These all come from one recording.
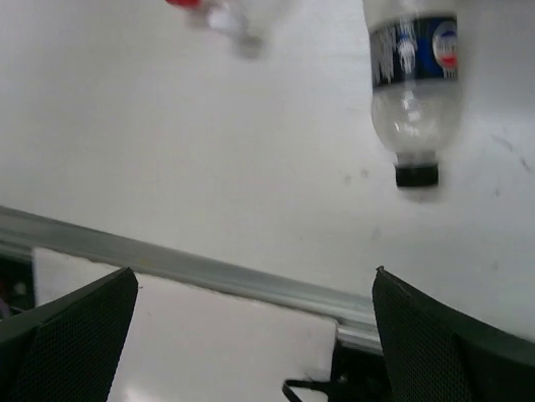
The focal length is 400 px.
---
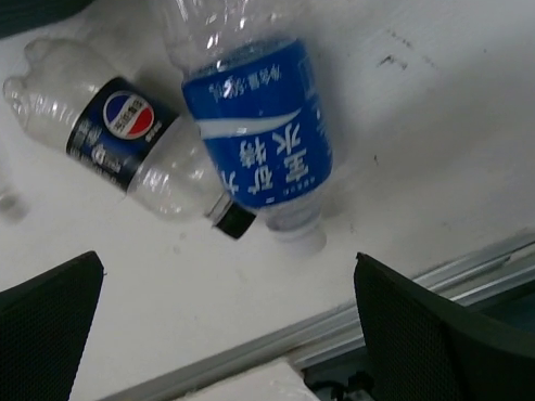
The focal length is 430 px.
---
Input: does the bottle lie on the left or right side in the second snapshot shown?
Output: left
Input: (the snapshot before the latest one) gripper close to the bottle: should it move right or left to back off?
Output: left
